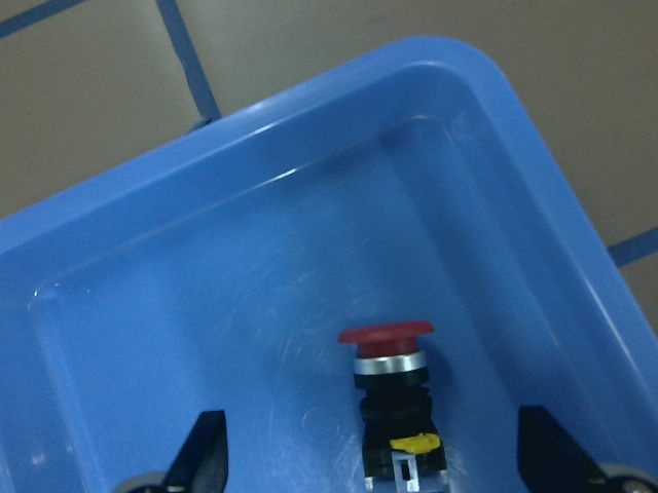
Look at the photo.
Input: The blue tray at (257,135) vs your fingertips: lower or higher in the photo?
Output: Higher.
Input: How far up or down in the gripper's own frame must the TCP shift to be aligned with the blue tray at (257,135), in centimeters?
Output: Up 10.0 centimeters.
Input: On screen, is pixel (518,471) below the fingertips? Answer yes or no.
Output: Yes.
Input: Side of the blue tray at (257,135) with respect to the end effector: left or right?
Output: Left.
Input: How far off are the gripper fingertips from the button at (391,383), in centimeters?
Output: 2.1 centimeters.
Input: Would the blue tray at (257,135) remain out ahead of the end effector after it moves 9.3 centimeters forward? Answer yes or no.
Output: No.
